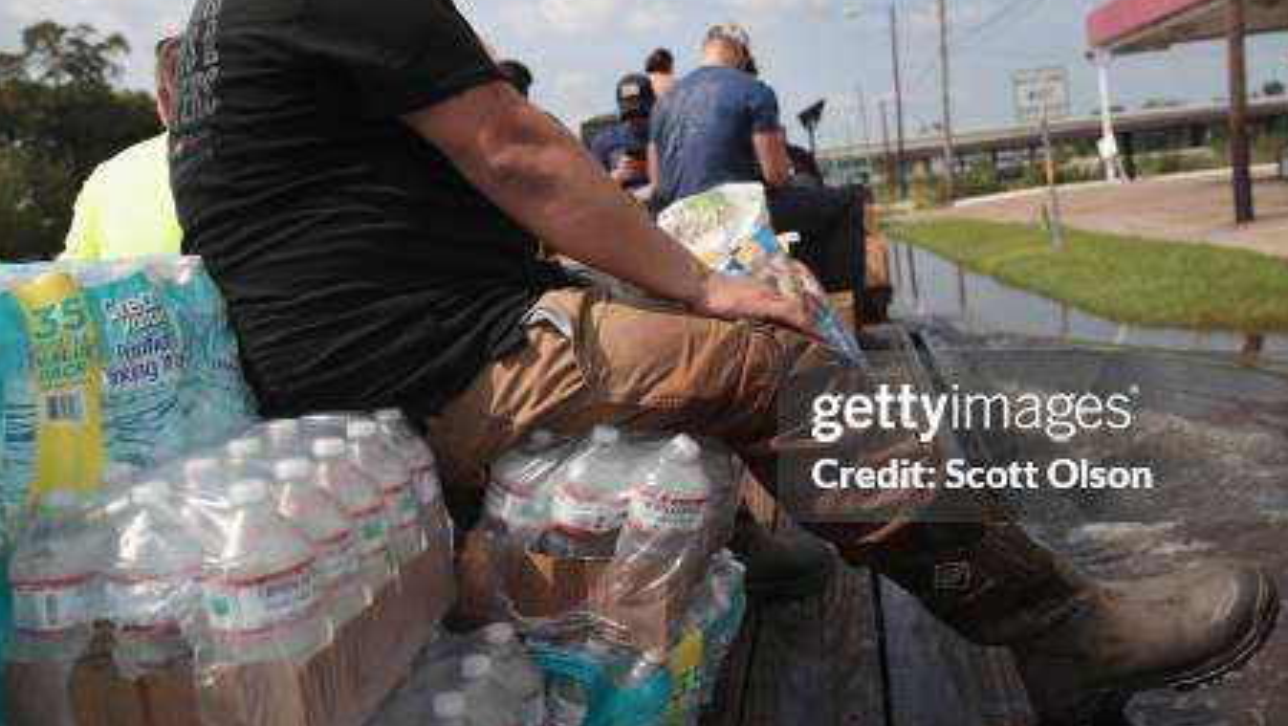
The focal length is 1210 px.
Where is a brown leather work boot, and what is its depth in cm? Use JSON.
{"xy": [1088, 618], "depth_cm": 130.9}
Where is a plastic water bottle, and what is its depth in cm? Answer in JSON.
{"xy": [153, 581], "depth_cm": 94.3}
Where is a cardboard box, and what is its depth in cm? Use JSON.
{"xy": [219, 707], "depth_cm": 92.9}
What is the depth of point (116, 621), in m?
0.95
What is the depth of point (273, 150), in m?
1.23
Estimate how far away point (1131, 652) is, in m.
1.29
